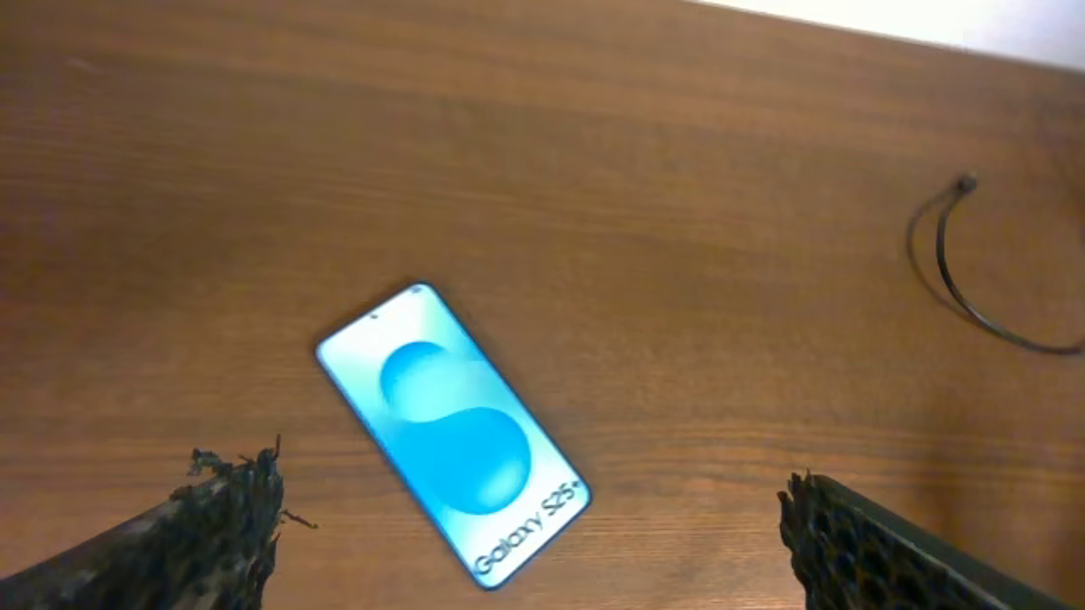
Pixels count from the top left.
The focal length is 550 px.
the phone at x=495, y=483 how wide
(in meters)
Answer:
0.074
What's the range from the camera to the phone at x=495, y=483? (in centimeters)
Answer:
28.7
